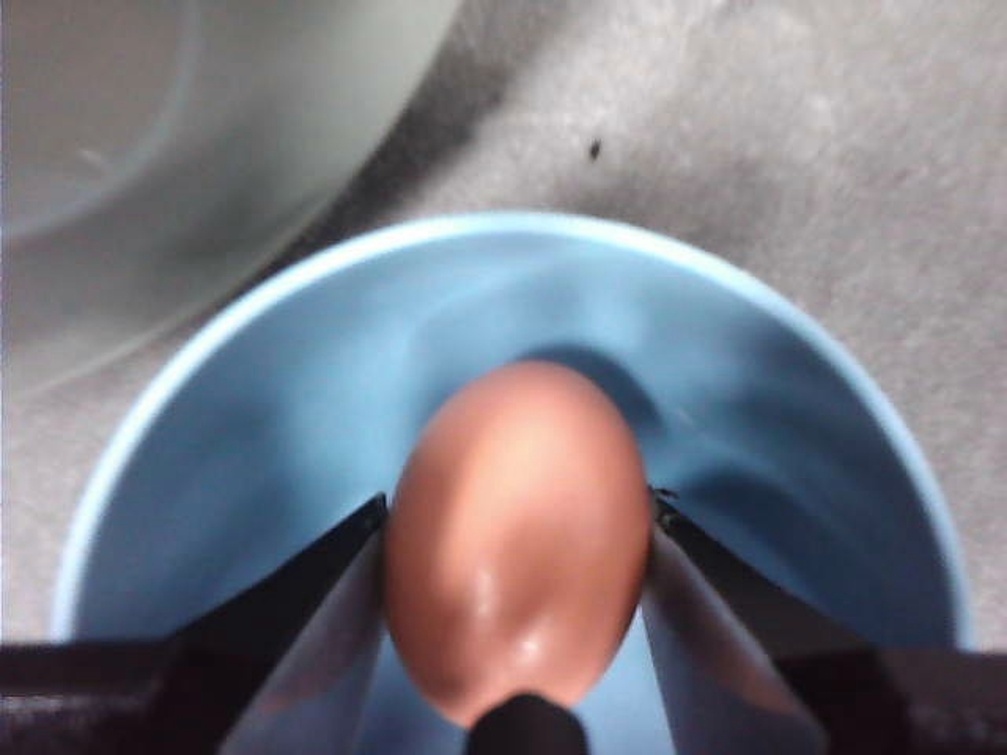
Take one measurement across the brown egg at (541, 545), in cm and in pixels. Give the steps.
Real span ≈ 4.1 cm
Opposite edges: (385, 539), (646, 549)
Apparent span = √((646 − 385)² + (549 − 539)²) = 261 px
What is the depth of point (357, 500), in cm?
13.6
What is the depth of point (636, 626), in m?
0.14
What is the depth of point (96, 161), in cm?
14.1
